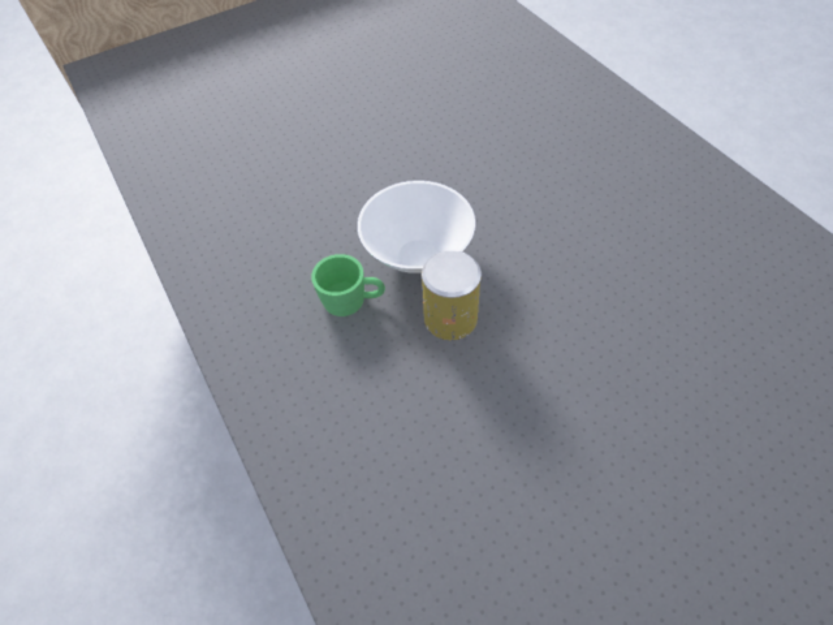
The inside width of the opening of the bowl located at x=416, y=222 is 15.8 cm.
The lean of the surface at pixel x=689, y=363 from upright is 90°.
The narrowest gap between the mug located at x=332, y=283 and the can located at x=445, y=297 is 5.8 cm.
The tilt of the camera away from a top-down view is 34°.
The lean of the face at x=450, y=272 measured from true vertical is 90°.
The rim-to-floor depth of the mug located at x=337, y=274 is 5.2 cm.
